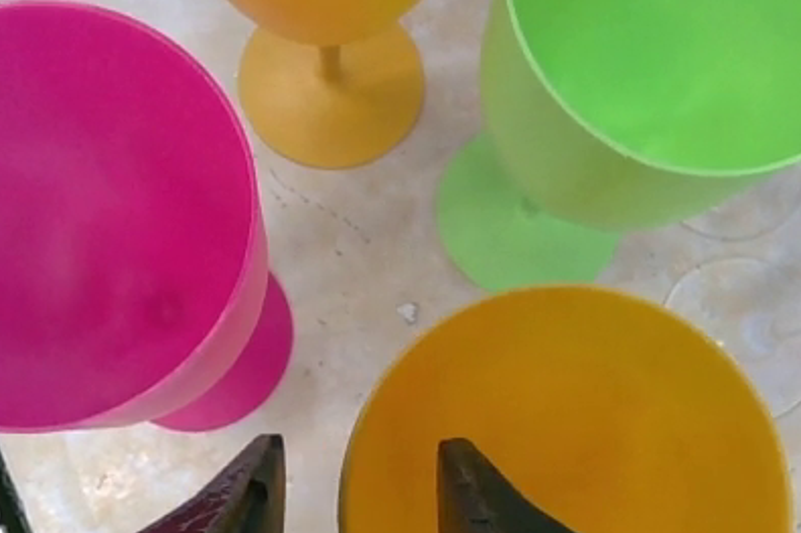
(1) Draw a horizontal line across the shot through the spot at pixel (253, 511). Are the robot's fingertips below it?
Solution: No.
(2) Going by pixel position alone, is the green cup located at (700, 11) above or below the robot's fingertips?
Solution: The green cup located at (700, 11) appears above the robot's fingertips in the photo.
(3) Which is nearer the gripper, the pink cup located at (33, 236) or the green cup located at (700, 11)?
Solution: The pink cup — that one's closer.
